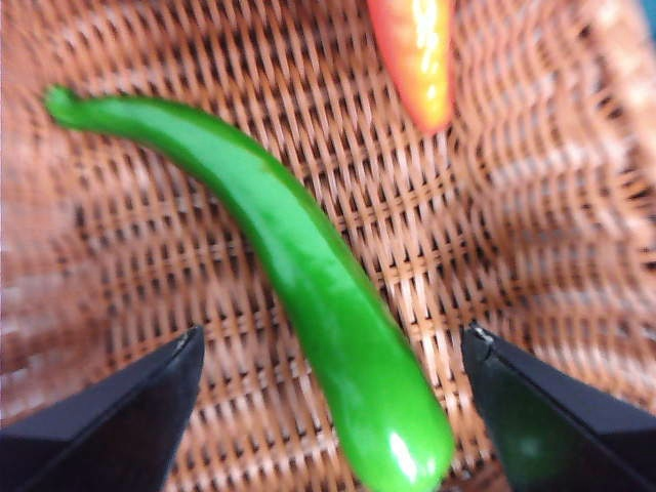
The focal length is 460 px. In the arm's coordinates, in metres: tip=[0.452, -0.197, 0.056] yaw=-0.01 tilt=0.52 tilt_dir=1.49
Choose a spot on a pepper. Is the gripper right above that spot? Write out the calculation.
Pepper: at (296, 261)
Spot straight below the gripper: (335, 340)
Error right in the picture ≈ -0.010 m
Error up in the picture ≈ 0.022 m
Picture right, in the arm's axes = (cos(yaw), sin(yaw)) = (cos(-0.01), sin(-0.01)) = (1.000, -0.010)
Picture up, in the arm's axes = (-sin(yaw), cos(yaw)) = (0.010, 1.000)
Move = error right × picture right + error up × picture up = -0.010 × (1.000, -0.010) + 0.022 × (0.010, 1.000) = (-0.010, 0.022) m
New position = tip + move = (0.452, -0.197) + (-0.010, 0.022) = (0.442, -0.175) m
Distance to move = √((-0.010)² + 0.022²) = 0.024 m
Lined up (within 0.02 m)? 0.024 ≥ 0.02, so no
